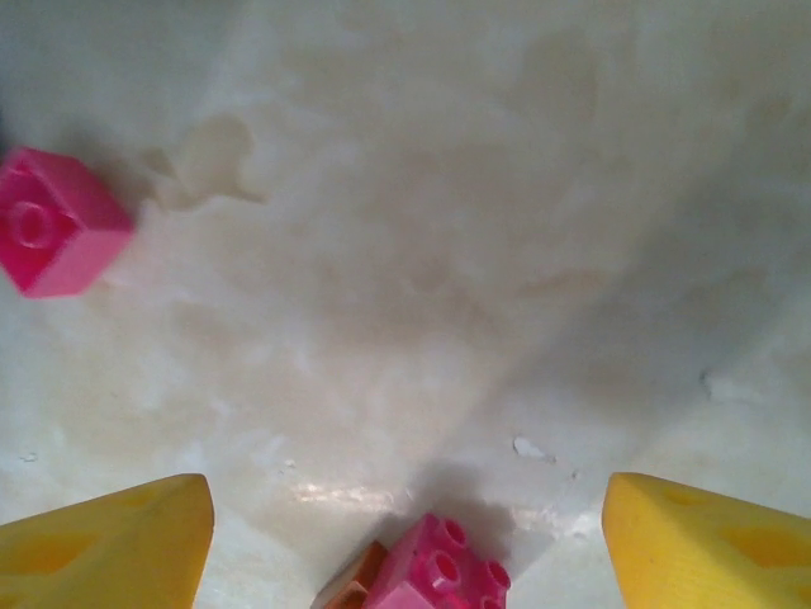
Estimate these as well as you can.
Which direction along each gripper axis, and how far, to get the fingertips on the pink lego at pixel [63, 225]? 9.9 centimetres left; 3.2 centimetres up; 7.1 centimetres forward
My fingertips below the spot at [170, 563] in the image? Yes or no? no
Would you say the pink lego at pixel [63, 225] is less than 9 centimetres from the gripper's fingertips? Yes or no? no
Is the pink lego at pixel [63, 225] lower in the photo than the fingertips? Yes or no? no
